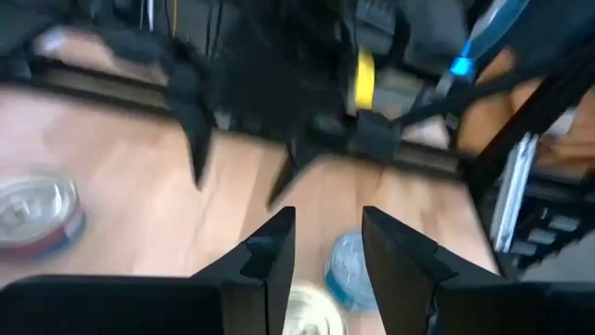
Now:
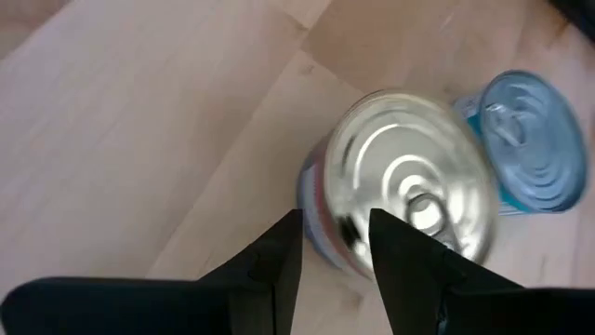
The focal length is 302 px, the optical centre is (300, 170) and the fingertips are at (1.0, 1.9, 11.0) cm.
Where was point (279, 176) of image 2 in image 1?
out of view
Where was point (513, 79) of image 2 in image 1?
[346, 238]
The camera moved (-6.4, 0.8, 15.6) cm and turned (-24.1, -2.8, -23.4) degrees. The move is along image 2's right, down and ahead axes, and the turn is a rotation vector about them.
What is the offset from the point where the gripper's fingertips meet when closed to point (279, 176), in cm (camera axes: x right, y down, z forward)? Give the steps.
In image 1: out of view, so can't triangulate
Depth by eye ≈ 14.9 cm
Right of the camera = (x − centre x) × depth / focal length = (279 − 300) × 14.9 / 302 = -1.0 cm
Down from the camera = (y − centre y) × depth / focal length = (176 − 170) × 14.9 / 302 = 0.3 cm
From the fingertips = (right, down, depth) − fingertips = (-1.0, 0.3, 14.9) − (1.0, 1.9, 11.0) = (-2.0, -1.6, 3.9) cm
If I closed now, would that point be between the fingertips? no
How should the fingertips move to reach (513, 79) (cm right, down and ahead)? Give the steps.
In image 1: (346, 238)
Lens distortion: small
With the camera's turn undone = (346, 238) rotated by (24.1, 2.8, 23.4) degrees = (355, 128)
Parallax in x = 355 − 513 = -158 px
Pixels from centre = 355 − 300 = 55 px
Depth = (focal length × move right − pixels from centre × move ahead) / parallax = (302 × (-6.4) − 55 × 15.6) / (-158) = (-1932.8 − 858) / (-158) = -2790.8 / (-158) = 17.7 cm
Right of the camera ≈ 12.7 cm
Down from the camera ≈ -5.4 cm
From the fingertips = (right, down, depth) − fingertips = (12.7, -5.4, 17.7) − (1.0, 1.9, 11.0) = (11.7, -7.3, 6.7) cm
If I closed now, would that point be between the fingertips? no
